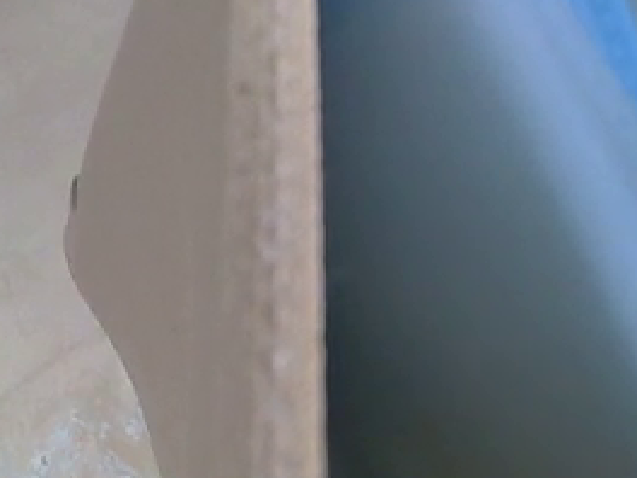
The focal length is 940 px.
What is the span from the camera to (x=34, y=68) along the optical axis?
41.2 centimetres

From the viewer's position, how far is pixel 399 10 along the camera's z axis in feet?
0.258

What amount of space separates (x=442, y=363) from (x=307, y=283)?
32 millimetres

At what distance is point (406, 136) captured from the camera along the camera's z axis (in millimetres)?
81

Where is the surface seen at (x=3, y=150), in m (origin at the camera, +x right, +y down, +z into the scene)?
(-0.133, -0.037, 0.383)

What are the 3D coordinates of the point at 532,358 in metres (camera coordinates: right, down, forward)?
(0.017, 0.009, 0.079)

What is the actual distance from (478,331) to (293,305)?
3.0cm

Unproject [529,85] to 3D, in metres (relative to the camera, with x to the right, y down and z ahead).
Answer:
(0.016, -0.012, 0.073)

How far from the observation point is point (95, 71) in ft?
1.444

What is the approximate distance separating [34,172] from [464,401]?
33.7 cm

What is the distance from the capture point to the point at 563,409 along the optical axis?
0.256 feet

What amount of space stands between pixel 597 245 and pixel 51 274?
33.4 centimetres

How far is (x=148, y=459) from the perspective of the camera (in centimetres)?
38.5

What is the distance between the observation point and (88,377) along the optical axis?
0.376 meters

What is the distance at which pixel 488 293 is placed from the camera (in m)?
0.080

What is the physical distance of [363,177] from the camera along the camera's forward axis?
0.085 meters

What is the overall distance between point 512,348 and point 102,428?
31.8 centimetres

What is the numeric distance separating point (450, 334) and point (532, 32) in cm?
2.6
